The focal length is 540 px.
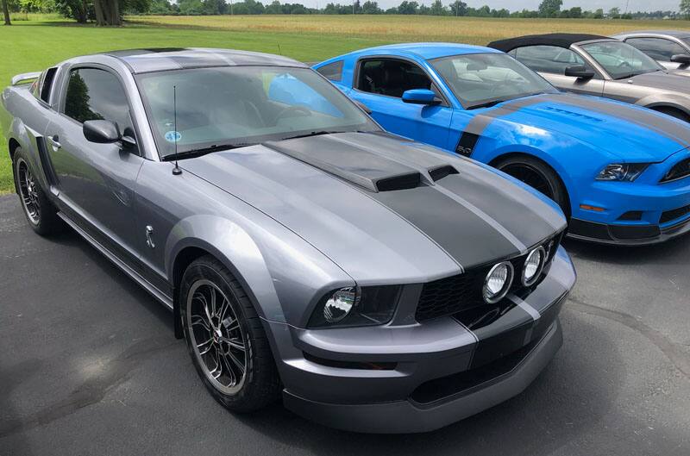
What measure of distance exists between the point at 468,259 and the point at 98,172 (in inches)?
88.3

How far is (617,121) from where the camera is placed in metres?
4.44

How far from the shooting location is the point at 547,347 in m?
2.51

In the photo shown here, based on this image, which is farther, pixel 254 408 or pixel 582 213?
pixel 582 213

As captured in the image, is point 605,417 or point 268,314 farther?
point 605,417

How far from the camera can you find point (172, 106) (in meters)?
3.01

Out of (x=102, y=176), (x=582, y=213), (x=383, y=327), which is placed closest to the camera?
(x=383, y=327)

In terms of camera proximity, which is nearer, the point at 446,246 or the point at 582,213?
the point at 446,246

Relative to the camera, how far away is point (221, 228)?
230 cm

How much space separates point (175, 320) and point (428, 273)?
137 centimetres

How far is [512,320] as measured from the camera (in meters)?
2.19

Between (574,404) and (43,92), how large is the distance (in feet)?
13.9

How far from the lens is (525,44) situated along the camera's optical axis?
24.4ft

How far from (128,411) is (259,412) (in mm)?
606

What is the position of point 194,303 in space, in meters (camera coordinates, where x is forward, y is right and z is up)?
(2.57, -0.71, -0.36)

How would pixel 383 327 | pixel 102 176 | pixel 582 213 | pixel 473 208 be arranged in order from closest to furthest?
1. pixel 383 327
2. pixel 473 208
3. pixel 102 176
4. pixel 582 213

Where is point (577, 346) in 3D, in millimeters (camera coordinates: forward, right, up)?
(3064, 1307, -665)

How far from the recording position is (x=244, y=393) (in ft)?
7.59

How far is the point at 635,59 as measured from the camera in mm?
7477

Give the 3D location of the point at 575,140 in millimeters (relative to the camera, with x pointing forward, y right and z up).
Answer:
(4098, 1735, 662)

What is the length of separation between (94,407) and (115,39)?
31242mm

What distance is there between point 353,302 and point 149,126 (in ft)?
5.32

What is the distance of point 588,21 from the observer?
6112 centimetres
